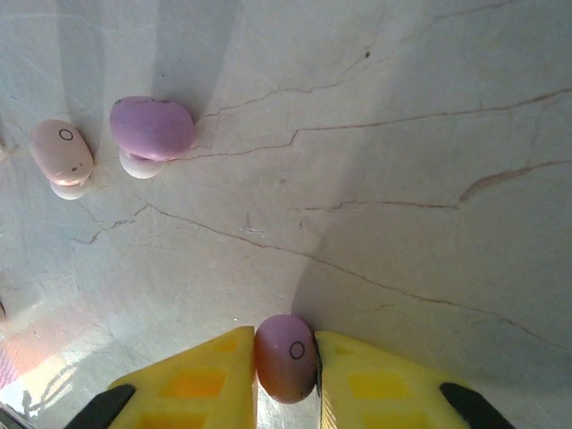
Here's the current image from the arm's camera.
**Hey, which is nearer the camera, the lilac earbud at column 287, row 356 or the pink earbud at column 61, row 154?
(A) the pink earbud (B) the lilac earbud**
B

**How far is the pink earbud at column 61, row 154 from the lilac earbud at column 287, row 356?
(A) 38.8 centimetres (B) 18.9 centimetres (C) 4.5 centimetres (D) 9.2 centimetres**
D

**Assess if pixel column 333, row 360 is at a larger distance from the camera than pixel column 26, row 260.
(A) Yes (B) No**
B

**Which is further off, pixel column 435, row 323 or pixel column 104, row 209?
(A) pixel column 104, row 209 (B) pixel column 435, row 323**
A

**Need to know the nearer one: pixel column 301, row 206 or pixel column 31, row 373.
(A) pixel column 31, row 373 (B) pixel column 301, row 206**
B

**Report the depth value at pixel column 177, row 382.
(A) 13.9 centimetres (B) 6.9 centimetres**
B

